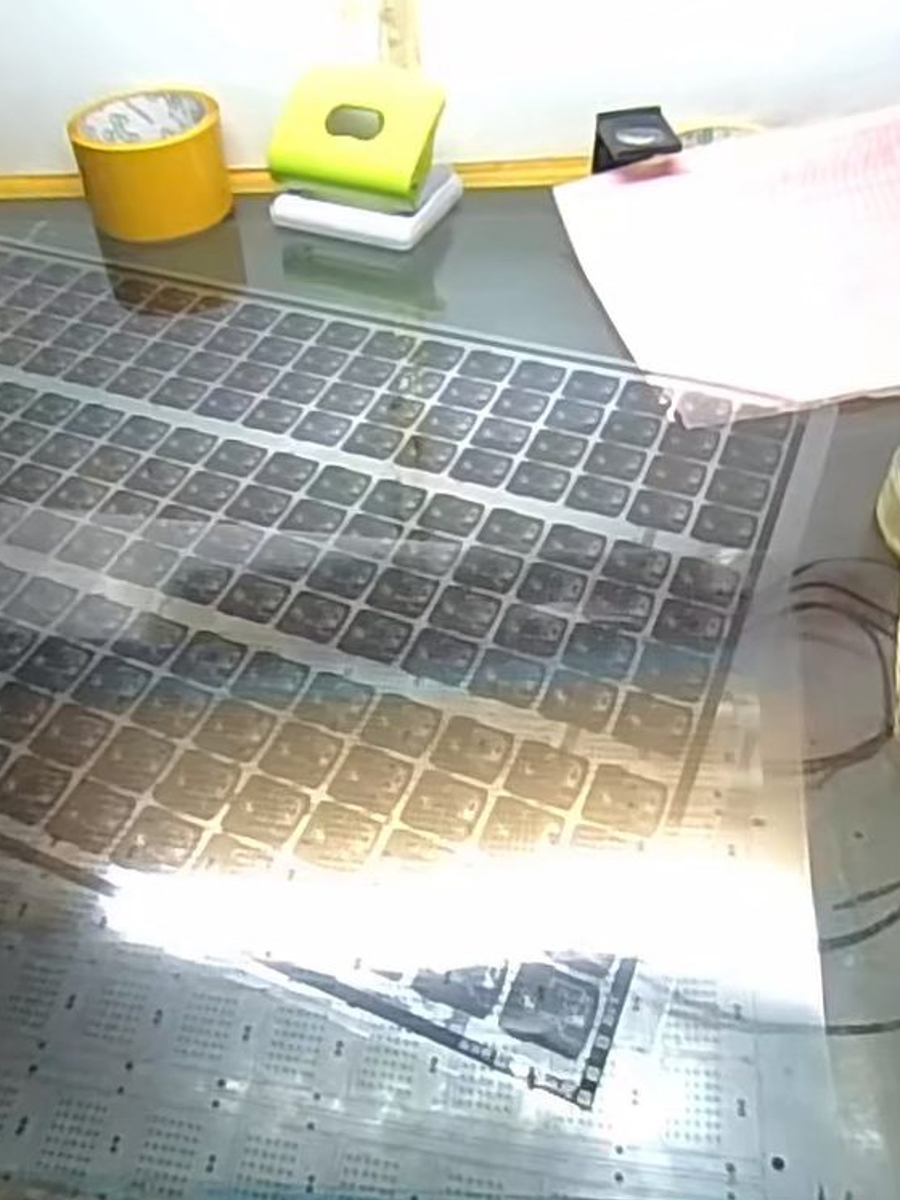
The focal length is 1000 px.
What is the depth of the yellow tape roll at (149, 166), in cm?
63.9
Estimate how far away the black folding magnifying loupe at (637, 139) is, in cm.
58.2
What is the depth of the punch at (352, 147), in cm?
60.0
